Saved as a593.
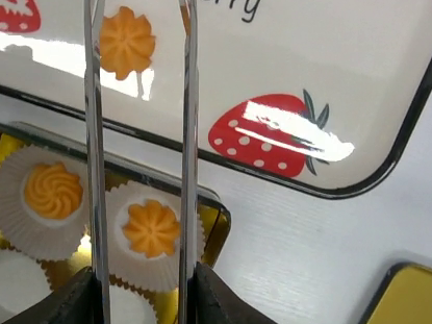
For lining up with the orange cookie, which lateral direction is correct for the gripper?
left

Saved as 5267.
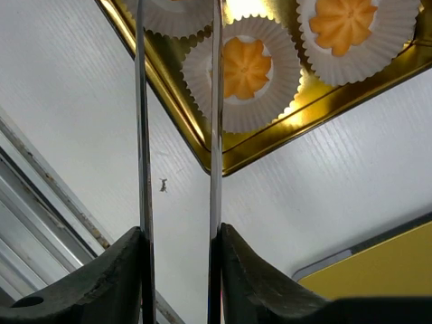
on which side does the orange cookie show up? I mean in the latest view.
right

